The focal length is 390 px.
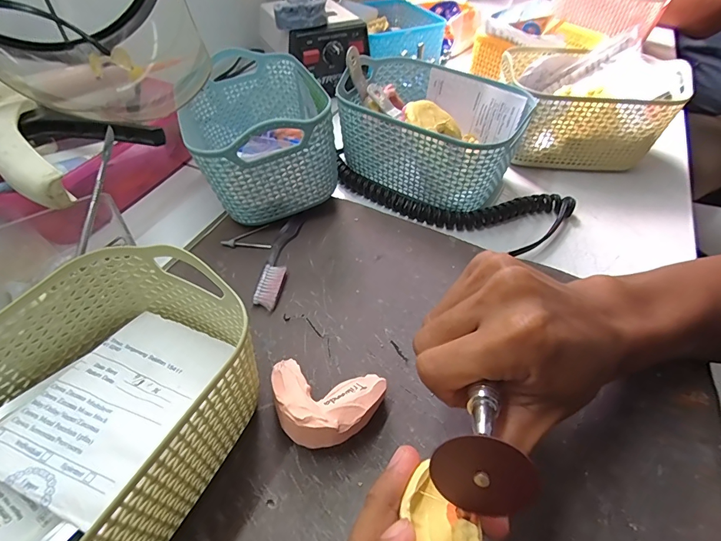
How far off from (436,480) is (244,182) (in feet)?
0.806

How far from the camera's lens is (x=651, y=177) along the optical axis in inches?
16.82

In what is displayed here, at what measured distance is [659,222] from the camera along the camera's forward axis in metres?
0.376

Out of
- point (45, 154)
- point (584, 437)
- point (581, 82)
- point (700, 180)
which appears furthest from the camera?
point (700, 180)

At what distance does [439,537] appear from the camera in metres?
0.138

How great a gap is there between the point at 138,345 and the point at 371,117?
0.248 meters

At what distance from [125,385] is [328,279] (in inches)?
6.11

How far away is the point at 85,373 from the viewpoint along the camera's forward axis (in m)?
0.213

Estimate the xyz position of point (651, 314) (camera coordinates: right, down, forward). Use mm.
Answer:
(160, 24, 217)

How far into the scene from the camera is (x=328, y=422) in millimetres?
210

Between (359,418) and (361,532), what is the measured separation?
0.080 meters

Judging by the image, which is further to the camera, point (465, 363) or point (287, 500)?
point (287, 500)

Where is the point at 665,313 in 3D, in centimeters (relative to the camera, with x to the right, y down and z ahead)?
(17.1, 2.4, 22.0)

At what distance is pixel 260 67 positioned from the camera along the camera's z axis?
0.400 meters

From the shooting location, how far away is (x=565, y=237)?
360 millimetres

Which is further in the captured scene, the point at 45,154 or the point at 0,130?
the point at 45,154

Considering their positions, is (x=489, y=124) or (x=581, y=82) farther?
(x=581, y=82)

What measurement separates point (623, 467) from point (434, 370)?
151 mm

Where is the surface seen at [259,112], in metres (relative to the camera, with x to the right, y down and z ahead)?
(-0.109, -0.171, 0.426)

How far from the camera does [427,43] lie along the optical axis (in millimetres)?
552

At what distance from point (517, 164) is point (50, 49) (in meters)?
0.449

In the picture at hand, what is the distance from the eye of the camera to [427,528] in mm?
142

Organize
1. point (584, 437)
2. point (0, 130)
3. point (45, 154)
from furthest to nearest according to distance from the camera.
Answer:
point (45, 154), point (0, 130), point (584, 437)
